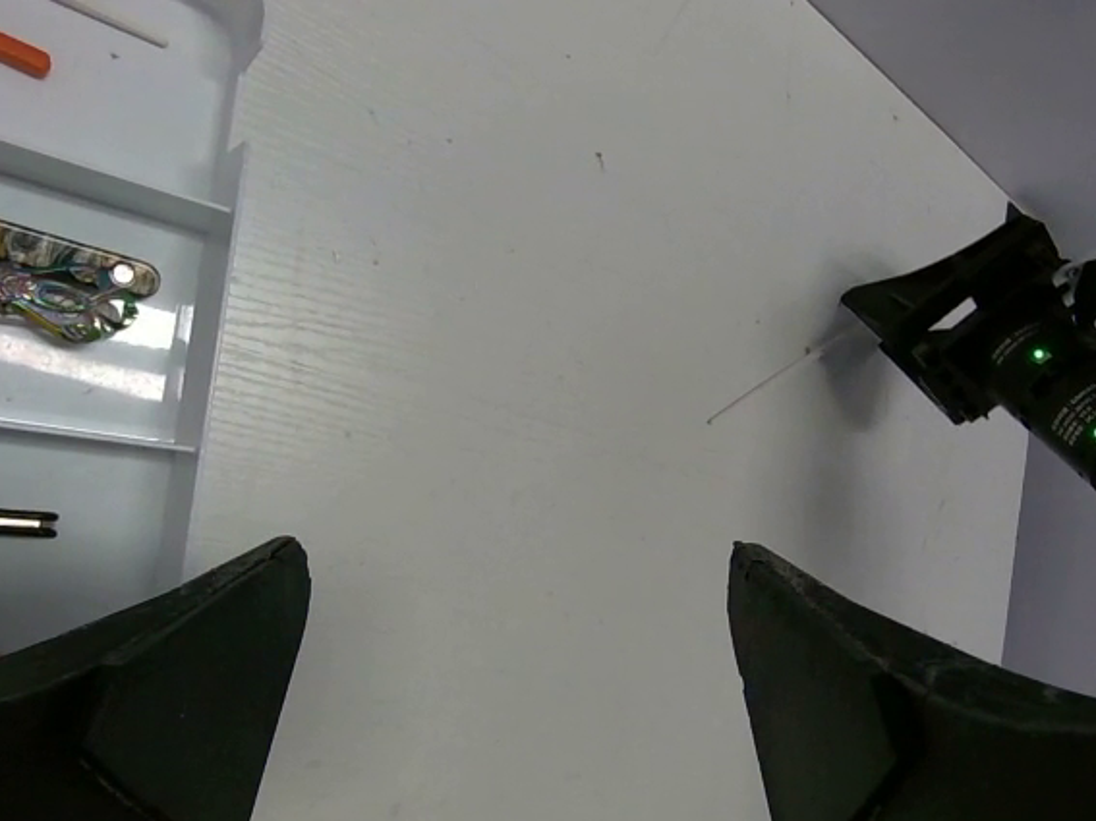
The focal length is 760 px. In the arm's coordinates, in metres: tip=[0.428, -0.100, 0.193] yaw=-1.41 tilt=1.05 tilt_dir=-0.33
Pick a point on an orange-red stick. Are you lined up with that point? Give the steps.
Orange-red stick: at (29, 66)
Going straight down, the gripper lands at: (231, 508)
Error right in the picture: about -0.065 m
Error up in the picture: about 0.142 m
Picture right, in the arm's axes = (cos(yaw), sin(yaw)) = (cos(-1.41), sin(-1.41)) = (0.160, -0.987)
Picture up, in the arm's axes = (-sin(yaw), cos(yaw)) = (0.987, 0.160)
Move = error right * picture right + error up * picture up = -0.065 * (0.160, -0.987) + 0.142 * (0.987, 0.160) = (0.130, 0.087) m
Target = tip + move = (0.428, -0.100) + (0.130, 0.087) = (0.558, -0.013) m
Distance to move = sqrt(0.130^2 + 0.087^2) = 0.156 m
Lined up (within 0.02 m)? 0.156 >= 0.02, so no
